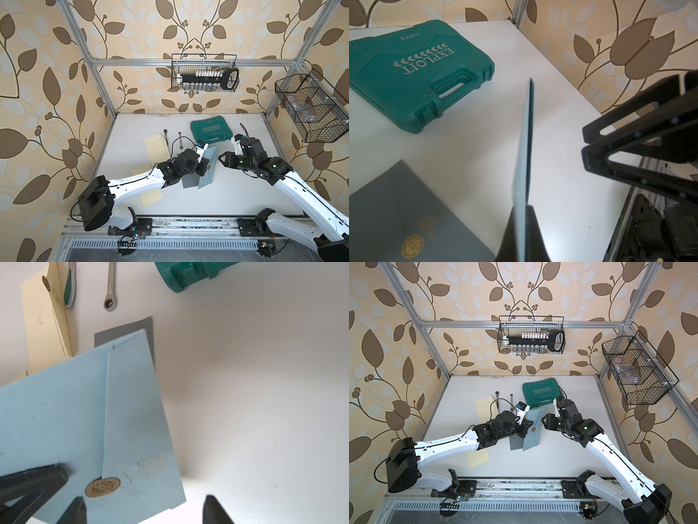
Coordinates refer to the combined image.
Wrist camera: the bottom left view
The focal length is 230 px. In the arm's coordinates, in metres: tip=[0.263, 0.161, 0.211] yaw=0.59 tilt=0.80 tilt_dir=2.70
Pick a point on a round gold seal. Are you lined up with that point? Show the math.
Round gold seal: at (103, 487)
Spot straight below the gripper: (223, 459)
Gap right in the image ≈ -0.070 m
Gap up in the image ≈ -0.012 m
Image right, in the arm's axes = (cos(yaw), sin(yaw)) = (cos(0.59), sin(0.59)) = (0.831, 0.556)
Image up, in the arm's axes = (-sin(yaw), cos(yaw)) = (-0.556, 0.831)
Move = gap right × image right + gap up × image up = -0.070 × (0.831, 0.556) + (-0.012) × (-0.556, 0.831) = (-0.051, -0.049) m
New position = tip + move = (0.263, 0.161) + (-0.051, -0.049) = (0.212, 0.112) m
Distance to move = √((-0.051)² + (-0.049)²) = 0.071 m
Lined up (within 0.02 m)? 0.071 ≥ 0.02, so no
